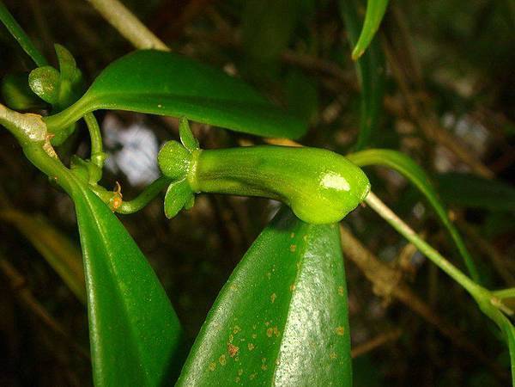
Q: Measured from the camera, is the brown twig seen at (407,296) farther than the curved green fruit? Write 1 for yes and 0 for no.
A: 1
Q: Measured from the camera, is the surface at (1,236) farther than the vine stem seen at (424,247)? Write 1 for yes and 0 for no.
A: 1
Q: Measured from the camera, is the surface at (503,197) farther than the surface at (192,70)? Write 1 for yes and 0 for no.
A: 1
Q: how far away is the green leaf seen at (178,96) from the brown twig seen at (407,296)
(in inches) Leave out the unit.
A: 3.5
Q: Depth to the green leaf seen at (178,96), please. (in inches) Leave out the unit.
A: 4.9
